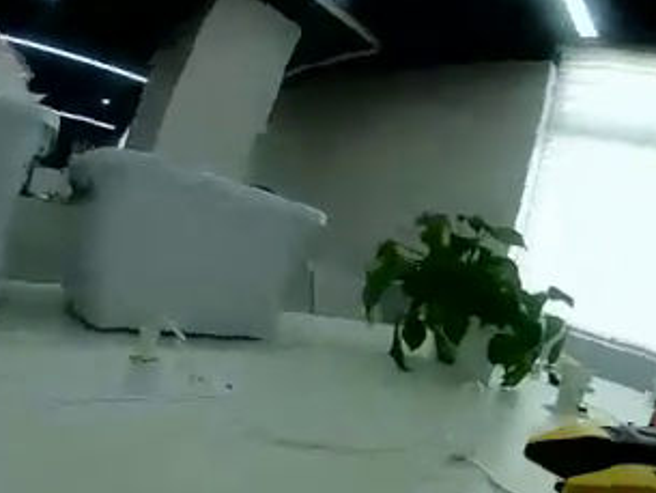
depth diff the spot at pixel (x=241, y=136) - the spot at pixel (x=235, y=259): 234 cm.
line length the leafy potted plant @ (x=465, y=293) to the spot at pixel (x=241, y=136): 255 cm.
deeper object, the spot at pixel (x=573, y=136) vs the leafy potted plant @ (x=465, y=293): The spot at pixel (x=573, y=136).
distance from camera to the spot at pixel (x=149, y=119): 287 cm.
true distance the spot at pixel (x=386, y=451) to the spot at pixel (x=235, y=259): 41 cm.
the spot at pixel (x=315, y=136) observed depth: 402 cm.
